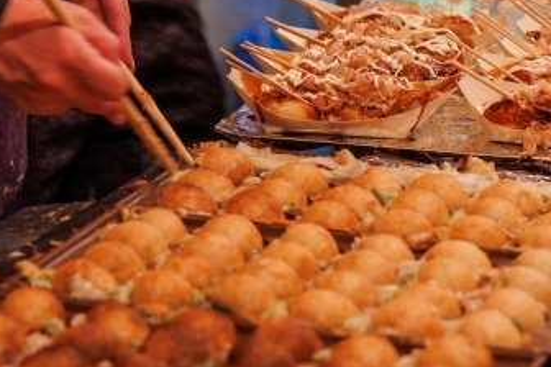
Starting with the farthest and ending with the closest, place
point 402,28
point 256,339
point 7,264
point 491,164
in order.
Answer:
point 402,28 → point 491,164 → point 7,264 → point 256,339

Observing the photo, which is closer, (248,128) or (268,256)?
(268,256)

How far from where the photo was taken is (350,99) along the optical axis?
323cm

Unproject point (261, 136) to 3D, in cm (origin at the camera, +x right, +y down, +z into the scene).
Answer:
(-3, -11, 321)

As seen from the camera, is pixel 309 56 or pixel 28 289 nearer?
pixel 28 289

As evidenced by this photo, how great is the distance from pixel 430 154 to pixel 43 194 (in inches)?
73.8

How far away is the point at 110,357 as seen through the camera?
6.73 ft

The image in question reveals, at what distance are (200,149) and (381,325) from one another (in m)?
1.00

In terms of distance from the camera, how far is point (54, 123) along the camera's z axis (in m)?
4.57

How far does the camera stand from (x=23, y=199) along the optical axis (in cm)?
448

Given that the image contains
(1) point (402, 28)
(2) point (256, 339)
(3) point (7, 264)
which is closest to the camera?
(2) point (256, 339)

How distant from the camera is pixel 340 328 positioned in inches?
85.3

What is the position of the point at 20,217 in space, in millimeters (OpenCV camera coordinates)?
(-545, 72, 3016)

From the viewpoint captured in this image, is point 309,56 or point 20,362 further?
point 309,56

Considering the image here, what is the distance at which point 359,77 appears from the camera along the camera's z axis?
3.23 m

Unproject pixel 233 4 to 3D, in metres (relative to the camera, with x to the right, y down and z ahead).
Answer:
(-0.28, -1.19, 9.29)

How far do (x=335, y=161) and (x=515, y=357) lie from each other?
3.39 ft

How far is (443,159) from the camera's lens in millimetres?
3082

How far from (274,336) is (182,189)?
0.71 m

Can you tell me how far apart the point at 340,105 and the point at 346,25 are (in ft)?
1.80

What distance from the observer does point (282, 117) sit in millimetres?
3196

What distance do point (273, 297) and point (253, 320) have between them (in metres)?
0.08

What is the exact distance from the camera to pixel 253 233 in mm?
2500
